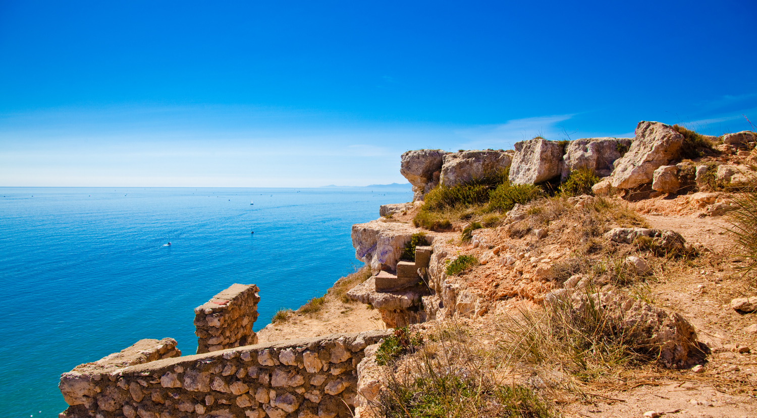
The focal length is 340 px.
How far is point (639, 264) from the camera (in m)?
4.648
